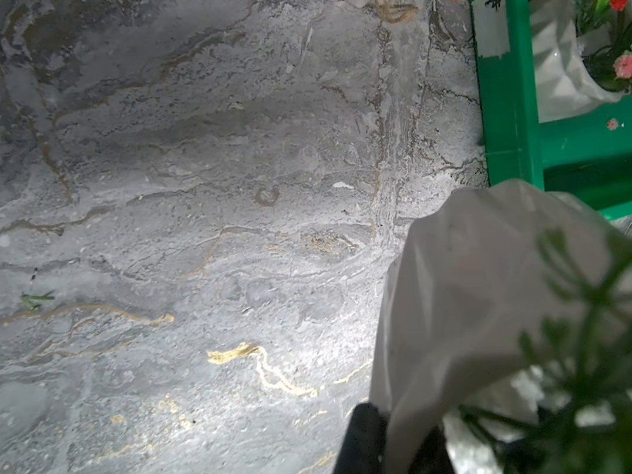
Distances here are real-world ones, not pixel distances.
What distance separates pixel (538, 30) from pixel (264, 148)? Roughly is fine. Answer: 8 inches
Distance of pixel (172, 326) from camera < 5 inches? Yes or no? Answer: no
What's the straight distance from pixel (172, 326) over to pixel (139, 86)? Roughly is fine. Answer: 5 inches
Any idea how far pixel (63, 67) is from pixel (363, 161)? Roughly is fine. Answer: 7 inches
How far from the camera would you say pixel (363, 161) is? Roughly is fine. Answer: 11 inches
